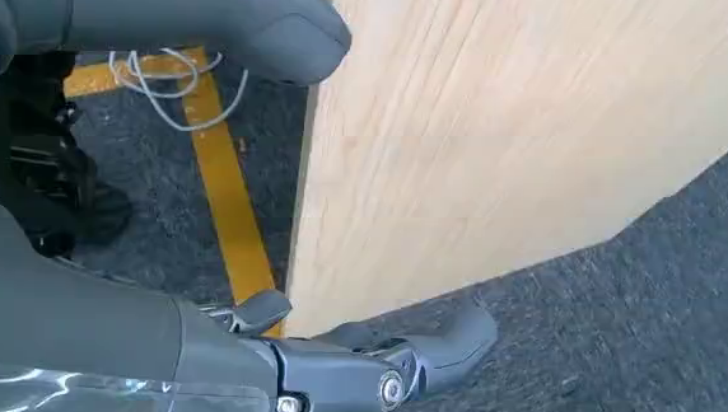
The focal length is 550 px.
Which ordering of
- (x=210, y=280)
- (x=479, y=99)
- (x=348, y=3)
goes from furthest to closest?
1. (x=210, y=280)
2. (x=479, y=99)
3. (x=348, y=3)

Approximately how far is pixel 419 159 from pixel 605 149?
227mm

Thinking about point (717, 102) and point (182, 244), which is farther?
point (182, 244)

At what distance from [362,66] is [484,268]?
0.548 metres

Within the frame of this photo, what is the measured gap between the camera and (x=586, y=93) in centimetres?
41.0

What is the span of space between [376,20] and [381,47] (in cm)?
2.1

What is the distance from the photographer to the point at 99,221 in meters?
0.782

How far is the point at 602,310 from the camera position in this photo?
0.864 metres

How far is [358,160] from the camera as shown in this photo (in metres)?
0.375

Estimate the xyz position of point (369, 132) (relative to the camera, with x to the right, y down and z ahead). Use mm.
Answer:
(4, -47, 349)

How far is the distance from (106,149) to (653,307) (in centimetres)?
90.3

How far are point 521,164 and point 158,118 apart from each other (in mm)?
640

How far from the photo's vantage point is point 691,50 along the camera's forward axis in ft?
1.347

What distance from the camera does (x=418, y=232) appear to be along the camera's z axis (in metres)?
0.549

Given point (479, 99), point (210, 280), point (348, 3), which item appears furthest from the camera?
point (210, 280)

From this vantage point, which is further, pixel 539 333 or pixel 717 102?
pixel 539 333

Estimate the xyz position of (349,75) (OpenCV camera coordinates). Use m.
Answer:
(-0.008, -0.069, 0.289)

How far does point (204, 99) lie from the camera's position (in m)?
0.930

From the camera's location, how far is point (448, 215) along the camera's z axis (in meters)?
0.537

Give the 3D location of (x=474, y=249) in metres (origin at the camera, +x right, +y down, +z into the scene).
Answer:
(0.134, 0.053, 0.679)

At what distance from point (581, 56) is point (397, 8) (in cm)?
16.2

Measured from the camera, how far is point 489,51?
318 millimetres

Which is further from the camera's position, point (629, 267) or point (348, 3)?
point (629, 267)
